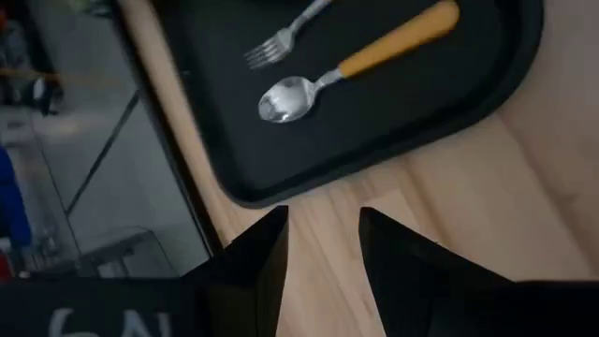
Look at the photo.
Query: Is point 579,163 or is the tray seen at 449,103 the farther one from the camera? Tell me briefly.
Result: Farther: the tray seen at 449,103
Query: How far are the tray seen at 449,103 and the fork seen at 280,39 from each other? Answer in a sentence.
Result: The distance is about 7.8 inches.
Query: Would the fork seen at 280,39 be more than 7 inches from the camera in this shot?
Result: Yes
Query: Which is farther away in this picture, the spoon seen at 356,67 or point 574,259? Answer in a sentence.
Result: The farther one is the spoon seen at 356,67.
Query: what is distance of point 462,267 to the camera
Answer in a sentence.
Result: I'd say 2.5 inches.
Query: Estimate the true distance between point 241,182 and the spoon seen at 356,67. Tell me briefly.
Result: Around 8.6 inches.
Query: how far away is point 348,303 from point 442,184
Answer in a sentence.
Result: They're about 6.6 inches apart.
Query: distance camera point 346,62
Tell me briefly.
Result: About 11.3 inches.
